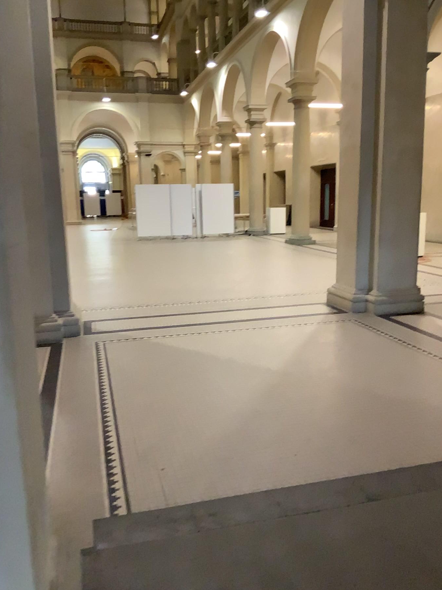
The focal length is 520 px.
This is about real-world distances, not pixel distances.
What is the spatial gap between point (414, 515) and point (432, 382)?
6.22 ft

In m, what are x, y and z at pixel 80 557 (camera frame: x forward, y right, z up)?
(2.24, -0.60, -1.12)

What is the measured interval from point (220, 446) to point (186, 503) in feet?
1.93

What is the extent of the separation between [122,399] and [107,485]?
1166 millimetres

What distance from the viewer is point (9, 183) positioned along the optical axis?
1.26m

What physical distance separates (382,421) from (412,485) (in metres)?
0.75

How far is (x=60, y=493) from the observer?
2.70m

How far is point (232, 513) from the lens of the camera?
2.51 metres

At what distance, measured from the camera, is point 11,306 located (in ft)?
4.22

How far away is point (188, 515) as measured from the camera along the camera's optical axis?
2.50m

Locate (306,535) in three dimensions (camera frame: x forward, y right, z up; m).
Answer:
(2.35, 0.38, -1.08)

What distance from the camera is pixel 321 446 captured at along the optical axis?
3.13 m

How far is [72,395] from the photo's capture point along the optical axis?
4030mm

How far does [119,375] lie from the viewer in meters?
4.47

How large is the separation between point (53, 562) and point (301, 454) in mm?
1632

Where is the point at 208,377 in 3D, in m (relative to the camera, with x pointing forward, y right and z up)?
(4.35, -0.11, -0.69)

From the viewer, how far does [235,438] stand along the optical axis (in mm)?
3241

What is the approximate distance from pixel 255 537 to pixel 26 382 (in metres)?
1.39
